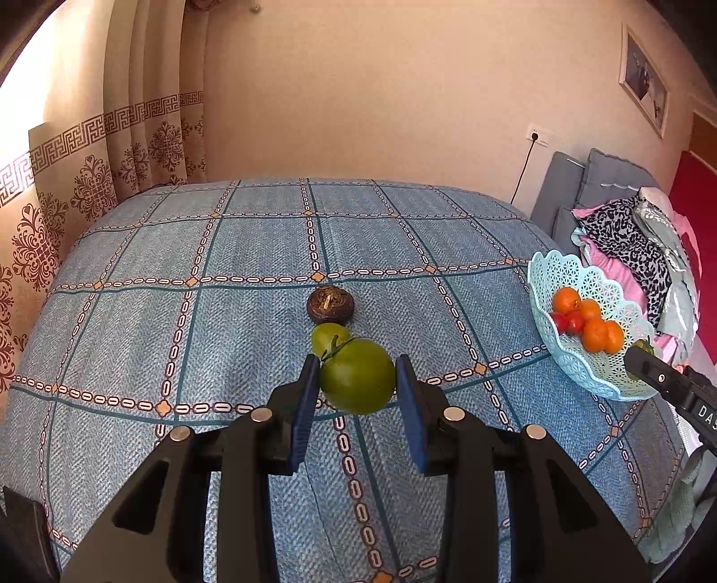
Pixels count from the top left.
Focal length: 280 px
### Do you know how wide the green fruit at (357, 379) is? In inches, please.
1.3 inches.

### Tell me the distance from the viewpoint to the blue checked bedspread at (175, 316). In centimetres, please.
20.4 centimetres.

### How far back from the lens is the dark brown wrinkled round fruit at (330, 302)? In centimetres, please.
21.8 centimetres.

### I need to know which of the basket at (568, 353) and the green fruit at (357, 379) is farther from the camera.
The basket.

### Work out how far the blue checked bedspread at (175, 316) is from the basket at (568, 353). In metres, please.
0.327 metres.

